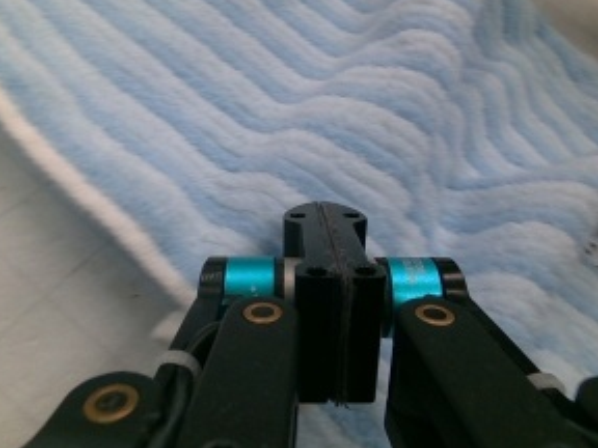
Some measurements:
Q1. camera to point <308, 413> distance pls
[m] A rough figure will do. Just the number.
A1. 0.09

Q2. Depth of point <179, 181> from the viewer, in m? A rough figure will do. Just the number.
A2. 0.11

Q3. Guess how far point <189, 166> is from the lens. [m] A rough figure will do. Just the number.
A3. 0.11

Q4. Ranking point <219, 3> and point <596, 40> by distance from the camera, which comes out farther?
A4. point <596, 40>

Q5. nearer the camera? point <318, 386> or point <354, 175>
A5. point <318, 386>

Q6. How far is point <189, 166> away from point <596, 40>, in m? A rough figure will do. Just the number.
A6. 0.27

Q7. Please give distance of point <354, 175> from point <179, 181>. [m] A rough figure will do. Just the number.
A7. 0.05

